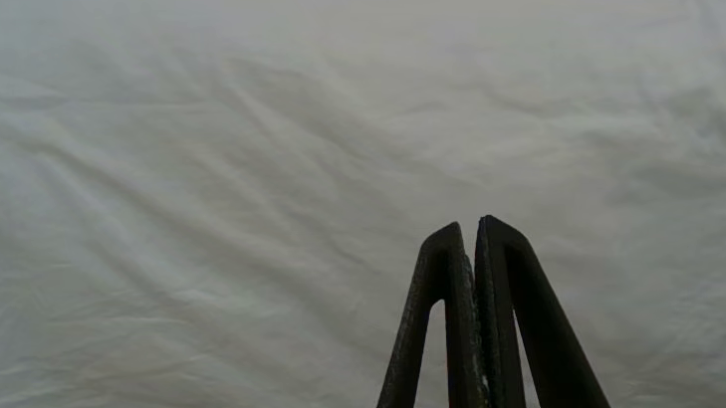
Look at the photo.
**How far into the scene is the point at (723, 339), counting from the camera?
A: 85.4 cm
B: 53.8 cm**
B

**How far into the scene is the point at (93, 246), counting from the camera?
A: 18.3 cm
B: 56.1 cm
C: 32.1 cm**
B

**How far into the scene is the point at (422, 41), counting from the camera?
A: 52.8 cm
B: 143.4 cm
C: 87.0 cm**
A

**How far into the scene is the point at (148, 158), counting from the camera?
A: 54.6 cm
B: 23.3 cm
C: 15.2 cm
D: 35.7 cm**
A

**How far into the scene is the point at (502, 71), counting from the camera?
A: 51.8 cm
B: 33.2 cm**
A

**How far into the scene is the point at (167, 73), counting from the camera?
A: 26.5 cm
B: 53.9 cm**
B

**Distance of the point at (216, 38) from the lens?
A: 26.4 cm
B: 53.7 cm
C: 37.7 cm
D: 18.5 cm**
B

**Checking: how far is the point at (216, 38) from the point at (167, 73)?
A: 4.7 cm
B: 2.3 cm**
A

